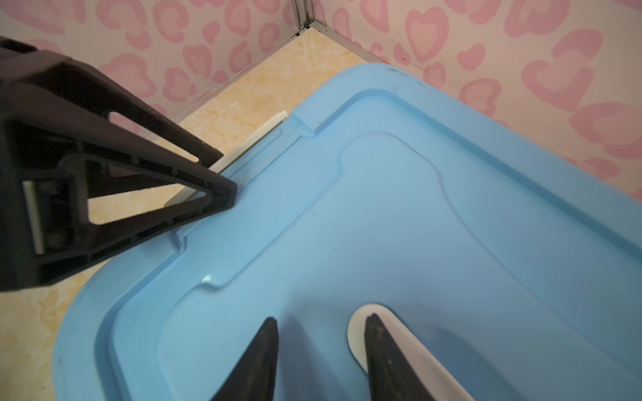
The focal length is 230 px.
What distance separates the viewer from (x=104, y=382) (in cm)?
9.8

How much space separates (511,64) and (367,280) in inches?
13.63

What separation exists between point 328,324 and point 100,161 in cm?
10.5

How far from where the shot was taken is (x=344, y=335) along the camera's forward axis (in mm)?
96

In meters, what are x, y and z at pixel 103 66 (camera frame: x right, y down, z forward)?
(-0.350, -0.205, 0.364)

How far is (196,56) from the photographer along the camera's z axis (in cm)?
44.0

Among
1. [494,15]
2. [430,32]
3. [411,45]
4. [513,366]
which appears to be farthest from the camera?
[411,45]

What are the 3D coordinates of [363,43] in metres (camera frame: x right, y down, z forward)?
(0.088, -0.293, 0.446)

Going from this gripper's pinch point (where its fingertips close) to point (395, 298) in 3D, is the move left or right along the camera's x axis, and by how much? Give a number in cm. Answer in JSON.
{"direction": "right", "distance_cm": 3.4}

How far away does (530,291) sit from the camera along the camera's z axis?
0.305ft

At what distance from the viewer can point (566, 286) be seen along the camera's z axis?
0.09 metres

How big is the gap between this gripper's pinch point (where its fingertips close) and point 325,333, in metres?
0.006

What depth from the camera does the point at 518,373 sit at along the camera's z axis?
0.273 feet

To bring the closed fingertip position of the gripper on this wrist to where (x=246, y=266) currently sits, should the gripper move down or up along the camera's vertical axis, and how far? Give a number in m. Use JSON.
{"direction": "up", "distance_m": 0.019}

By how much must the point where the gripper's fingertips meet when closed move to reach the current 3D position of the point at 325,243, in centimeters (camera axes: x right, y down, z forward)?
(0.4, -3.1, 1.8)

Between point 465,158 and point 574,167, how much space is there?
0.149ft

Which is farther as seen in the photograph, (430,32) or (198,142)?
(430,32)

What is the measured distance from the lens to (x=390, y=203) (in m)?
0.12

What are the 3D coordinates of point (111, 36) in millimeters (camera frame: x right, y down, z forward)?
(-324, -242, 349)

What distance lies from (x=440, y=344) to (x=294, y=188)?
0.10 m

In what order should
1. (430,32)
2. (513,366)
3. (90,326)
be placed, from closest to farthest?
(513,366), (90,326), (430,32)

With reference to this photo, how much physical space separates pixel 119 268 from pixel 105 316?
2.1 centimetres

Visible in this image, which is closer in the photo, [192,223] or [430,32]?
[192,223]

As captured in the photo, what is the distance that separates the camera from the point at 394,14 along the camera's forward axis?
36.2cm

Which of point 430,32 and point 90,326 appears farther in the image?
point 430,32

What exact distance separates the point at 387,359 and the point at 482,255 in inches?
2.56

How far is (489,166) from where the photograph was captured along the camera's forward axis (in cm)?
11.5
